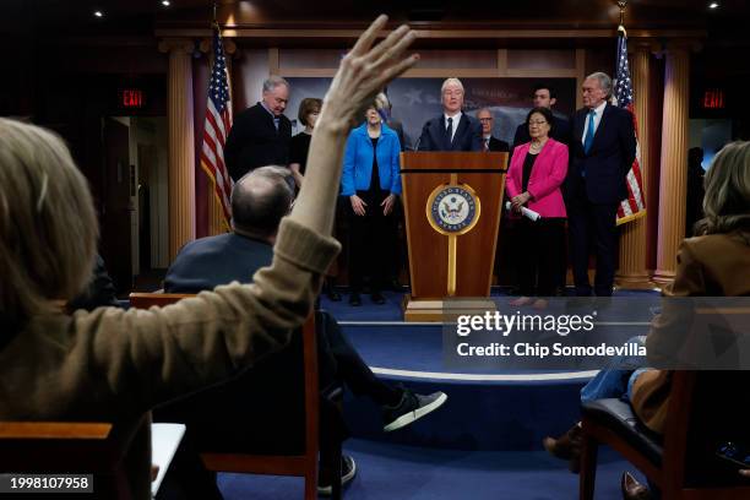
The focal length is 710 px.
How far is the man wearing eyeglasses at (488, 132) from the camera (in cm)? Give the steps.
Edge pixels: (481, 108), (506, 152)
True span ≈ 41.0 cm
Apparent span = √((506 - 481)² + (152 - 108)²) = 51 px
Distance from the camera = focal length × true span / apparent span = 710 × 41.0 / 51 = 570.8 cm
